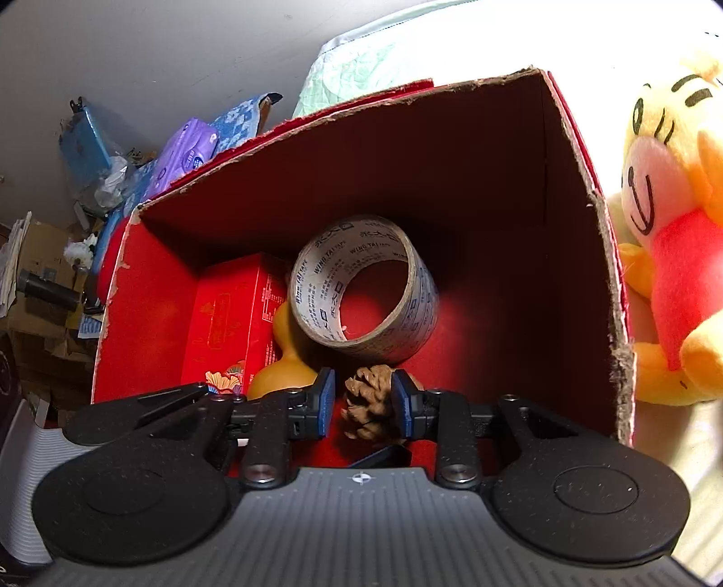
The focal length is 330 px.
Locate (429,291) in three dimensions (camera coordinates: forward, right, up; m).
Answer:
(0.202, 0.040, 0.001)

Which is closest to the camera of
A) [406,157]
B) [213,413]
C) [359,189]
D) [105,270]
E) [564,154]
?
[213,413]

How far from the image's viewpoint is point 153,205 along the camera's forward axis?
0.699 feet

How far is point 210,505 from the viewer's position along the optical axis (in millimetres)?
43

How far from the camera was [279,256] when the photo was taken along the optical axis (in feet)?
0.905

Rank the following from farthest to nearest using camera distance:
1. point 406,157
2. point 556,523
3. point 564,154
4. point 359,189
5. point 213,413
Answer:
point 359,189 > point 406,157 > point 564,154 > point 213,413 > point 556,523

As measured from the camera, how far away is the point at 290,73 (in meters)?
0.524

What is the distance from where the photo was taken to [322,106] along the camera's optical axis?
37.0 cm

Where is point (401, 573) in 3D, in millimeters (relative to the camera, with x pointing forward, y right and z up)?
(34, 5, -39)

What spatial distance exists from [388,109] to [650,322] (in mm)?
201

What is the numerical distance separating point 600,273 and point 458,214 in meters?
0.135

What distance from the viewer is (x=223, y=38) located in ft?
1.431

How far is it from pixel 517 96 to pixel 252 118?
18.41 inches

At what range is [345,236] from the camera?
0.222 metres

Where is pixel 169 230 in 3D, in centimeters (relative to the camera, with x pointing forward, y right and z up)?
(24.6, -16.1, 5.2)

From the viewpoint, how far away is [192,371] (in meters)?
0.252

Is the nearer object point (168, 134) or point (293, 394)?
point (293, 394)

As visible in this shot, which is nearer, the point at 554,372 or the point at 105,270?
the point at 554,372

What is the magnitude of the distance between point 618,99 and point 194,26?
64.0 centimetres

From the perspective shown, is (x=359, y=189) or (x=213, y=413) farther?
(x=359, y=189)

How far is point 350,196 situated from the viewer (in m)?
0.200

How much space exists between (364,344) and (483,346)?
0.262 feet

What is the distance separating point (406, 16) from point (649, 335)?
497mm
